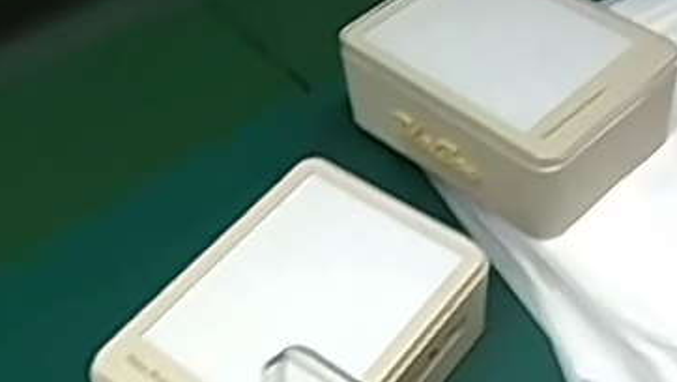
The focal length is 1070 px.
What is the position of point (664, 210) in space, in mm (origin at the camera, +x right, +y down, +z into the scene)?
(159, 10, 511)

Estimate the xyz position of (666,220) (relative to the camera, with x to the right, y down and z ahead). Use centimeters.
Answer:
(15.9, 1.4, 50.9)

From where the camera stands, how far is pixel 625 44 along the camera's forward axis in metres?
0.495

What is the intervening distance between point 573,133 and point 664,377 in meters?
0.113

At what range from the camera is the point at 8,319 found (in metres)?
0.515

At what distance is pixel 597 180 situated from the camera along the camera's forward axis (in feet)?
1.587

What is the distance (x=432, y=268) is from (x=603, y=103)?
112 mm

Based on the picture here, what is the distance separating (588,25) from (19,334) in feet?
1.006

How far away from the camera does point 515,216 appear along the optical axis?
19.64 inches

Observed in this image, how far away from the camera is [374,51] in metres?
0.521

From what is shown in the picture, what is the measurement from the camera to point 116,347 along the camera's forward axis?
432mm

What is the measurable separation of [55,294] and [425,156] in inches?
7.46

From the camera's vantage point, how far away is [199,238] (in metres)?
0.543

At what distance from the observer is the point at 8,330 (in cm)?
51.3

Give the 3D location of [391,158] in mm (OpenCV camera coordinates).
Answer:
(28, -17, 552)

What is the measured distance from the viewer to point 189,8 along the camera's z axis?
0.641 m
